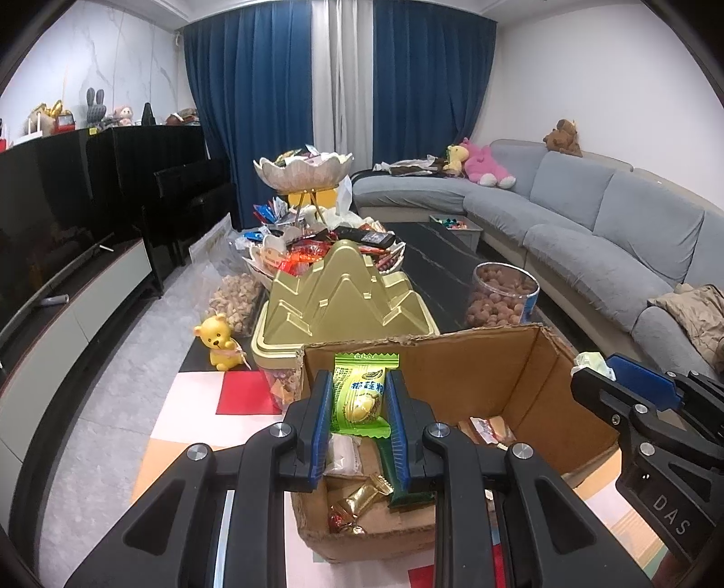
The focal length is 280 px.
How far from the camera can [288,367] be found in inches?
11.01

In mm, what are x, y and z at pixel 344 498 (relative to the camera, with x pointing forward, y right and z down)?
(224, -14, 186)

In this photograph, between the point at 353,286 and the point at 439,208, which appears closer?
the point at 353,286

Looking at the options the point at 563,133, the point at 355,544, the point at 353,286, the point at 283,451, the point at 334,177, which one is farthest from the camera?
the point at 563,133

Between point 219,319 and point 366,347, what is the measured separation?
25.8cm

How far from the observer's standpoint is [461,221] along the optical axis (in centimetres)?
168.4

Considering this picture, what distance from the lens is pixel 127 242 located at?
1.143m

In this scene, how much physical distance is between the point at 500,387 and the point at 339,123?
2503 millimetres

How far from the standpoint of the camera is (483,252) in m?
1.709

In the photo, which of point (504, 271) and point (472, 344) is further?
point (504, 271)

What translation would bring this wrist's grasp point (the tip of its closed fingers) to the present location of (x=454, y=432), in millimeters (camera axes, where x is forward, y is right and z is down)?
(-55, 29, 4)

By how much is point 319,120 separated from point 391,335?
95.94 inches

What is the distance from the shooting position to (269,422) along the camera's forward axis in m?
0.317

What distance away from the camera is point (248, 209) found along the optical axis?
2.311 meters

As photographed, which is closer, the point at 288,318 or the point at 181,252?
the point at 288,318

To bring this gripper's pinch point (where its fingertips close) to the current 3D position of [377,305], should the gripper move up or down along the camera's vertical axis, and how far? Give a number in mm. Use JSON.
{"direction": "up", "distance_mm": 36}

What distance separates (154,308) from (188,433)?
55.19 inches

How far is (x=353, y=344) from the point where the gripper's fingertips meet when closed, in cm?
8.8

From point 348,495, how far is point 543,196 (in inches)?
82.62

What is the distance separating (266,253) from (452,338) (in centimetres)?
34.8

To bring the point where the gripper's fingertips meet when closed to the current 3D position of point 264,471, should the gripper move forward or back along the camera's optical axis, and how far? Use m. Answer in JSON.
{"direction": "back", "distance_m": 0.071}

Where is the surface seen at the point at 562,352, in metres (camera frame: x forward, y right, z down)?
(0.205, 0.188, 0.042)

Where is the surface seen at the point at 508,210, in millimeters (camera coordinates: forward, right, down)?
(1285, 807, -523)

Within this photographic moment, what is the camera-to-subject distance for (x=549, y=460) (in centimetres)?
20.6

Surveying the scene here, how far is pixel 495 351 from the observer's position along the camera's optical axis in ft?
0.780

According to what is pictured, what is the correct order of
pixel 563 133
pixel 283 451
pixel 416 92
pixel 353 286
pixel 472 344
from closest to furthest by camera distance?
pixel 283 451 → pixel 472 344 → pixel 353 286 → pixel 563 133 → pixel 416 92

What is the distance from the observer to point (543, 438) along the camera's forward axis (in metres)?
0.221
